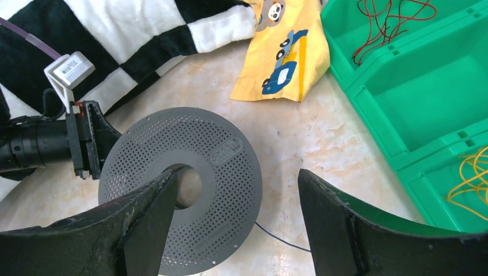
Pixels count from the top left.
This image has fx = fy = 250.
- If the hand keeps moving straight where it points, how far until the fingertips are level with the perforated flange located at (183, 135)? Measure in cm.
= 12.0
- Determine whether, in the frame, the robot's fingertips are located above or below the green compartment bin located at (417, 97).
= below
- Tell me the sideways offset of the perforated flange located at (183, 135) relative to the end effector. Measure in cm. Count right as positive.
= -6.9
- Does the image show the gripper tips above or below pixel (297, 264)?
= above
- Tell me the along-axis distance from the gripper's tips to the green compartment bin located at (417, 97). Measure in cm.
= 17.8
